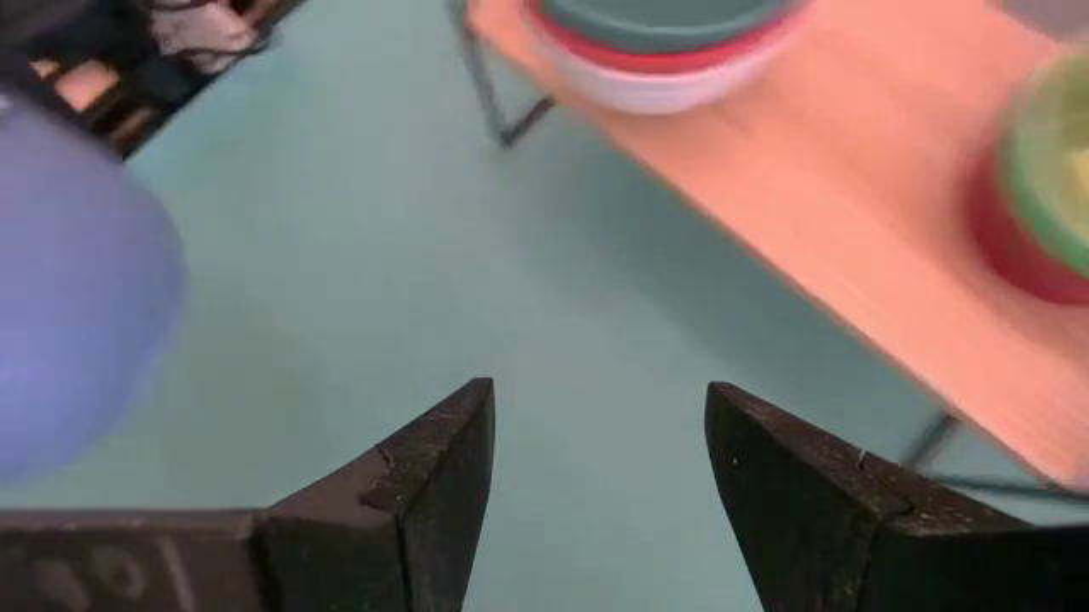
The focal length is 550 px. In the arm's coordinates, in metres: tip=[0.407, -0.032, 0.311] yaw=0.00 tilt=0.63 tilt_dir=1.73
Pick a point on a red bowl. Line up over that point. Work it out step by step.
Red bowl: at (1018, 257)
Where the gripper would land: (610, 440)
Offset right in the image ≈ 0.190 m
Offset up in the image ≈ 0.078 m
Image right, in the arm's axes = (cos(yaw), sin(yaw)) = (cos(0.00), sin(0.00)) = (1.000, 0.000)
Image up, in the arm's axes = (-sin(yaw), cos(yaw)) = (0.000, 1.000)
Move = offset right × image right + offset up × image up = 0.190 × (1.000, 0.000) + 0.078 × (0.000, 1.000) = (0.190, 0.078) m
New position = tip + move = (0.407, -0.032) + (0.190, 0.078) = (0.597, 0.046) m
Distance to move = √(0.190² + 0.078²) = 0.205 m
Lined up before the move (within 0.02 m)? 0.205 ≥ 0.02, so no
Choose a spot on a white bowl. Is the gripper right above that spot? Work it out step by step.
White bowl: at (644, 94)
Where the gripper would land: (610, 440)
Offset right in the image ≈ 0.020 m
Offset up in the image ≈ 0.155 m
Image right, in the arm's axes = (cos(yaw), sin(yaw)) = (cos(0.00), sin(0.00)) = (1.000, 0.000)
Image up, in the arm's axes = (-sin(yaw), cos(yaw)) = (0.000, 1.000)
Move = offset right × image right + offset up × image up = 0.020 × (1.000, 0.000) + 0.155 × (0.000, 1.000) = (0.020, 0.155) m
New position = tip + move = (0.407, -0.032) + (0.020, 0.155) = (0.427, 0.123) m
Distance to move = √(0.020² + 0.155²) = 0.156 m
Lined up (within 0.02 m)? 0.156 ≥ 0.02, so no
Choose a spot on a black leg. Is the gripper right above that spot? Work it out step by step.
Black leg: at (504, 130)
Where the gripper would land: (610, 440)
Offset right in the image ≈ -0.087 m
Offset up in the image ≈ 0.267 m
Image right, in the arm's axes = (cos(yaw), sin(yaw)) = (cos(0.00), sin(0.00)) = (1.000, 0.000)
Image up, in the arm's axes = (-sin(yaw), cos(yaw)) = (0.000, 1.000)
Move = offset right × image right + offset up × image up = -0.087 × (1.000, 0.000) + 0.267 × (0.000, 1.000) = (-0.087, 0.267) m
New position = tip + move = (0.407, -0.032) + (-0.087, 0.267) = (0.320, 0.235) m
Distance to move = √((-0.087)² + 0.267²) = 0.281 m
Lined up (within 0.02 m)? 0.281 ≥ 0.02, so no
